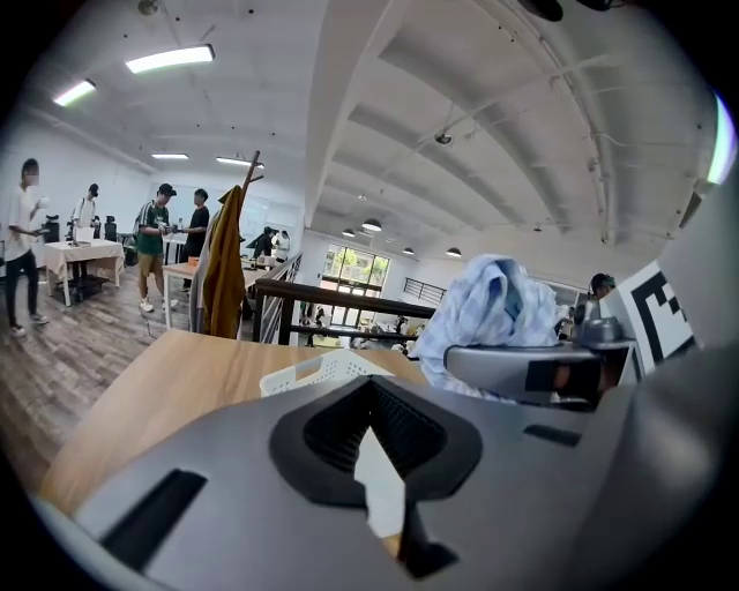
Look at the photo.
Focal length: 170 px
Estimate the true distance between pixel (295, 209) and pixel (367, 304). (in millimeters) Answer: 4937
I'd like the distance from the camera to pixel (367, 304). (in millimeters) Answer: 1004
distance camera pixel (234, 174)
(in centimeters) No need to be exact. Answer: 350
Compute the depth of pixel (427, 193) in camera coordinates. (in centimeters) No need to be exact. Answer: 442
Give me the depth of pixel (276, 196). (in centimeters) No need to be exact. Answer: 427
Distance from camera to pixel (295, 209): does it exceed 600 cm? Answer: no
